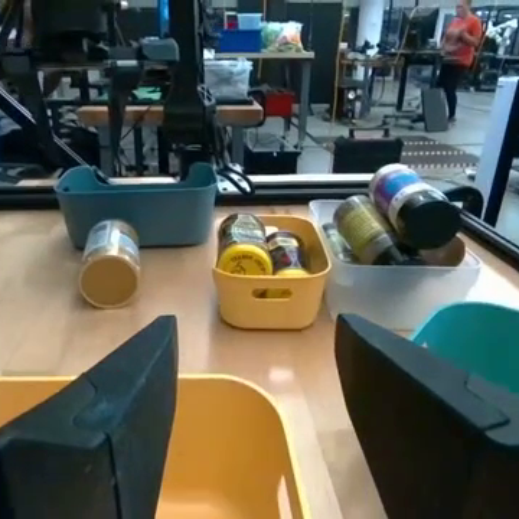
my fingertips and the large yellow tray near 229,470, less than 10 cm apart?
No.

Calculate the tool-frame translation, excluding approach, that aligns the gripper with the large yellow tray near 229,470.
Right 0.1 cm; down 14.7 cm.

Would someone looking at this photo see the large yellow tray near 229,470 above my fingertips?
No.

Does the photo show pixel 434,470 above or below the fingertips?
Below.

